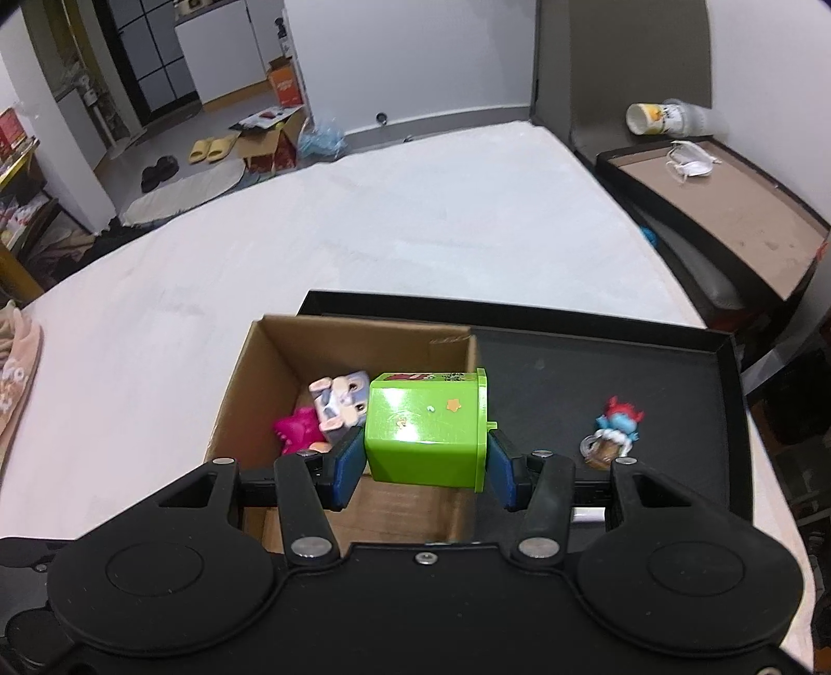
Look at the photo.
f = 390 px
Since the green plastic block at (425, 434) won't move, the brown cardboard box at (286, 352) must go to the right in the image to meet it.
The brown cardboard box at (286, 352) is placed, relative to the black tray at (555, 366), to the left in this shot.
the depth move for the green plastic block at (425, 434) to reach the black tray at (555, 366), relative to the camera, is farther
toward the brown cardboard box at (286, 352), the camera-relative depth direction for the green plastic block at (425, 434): farther
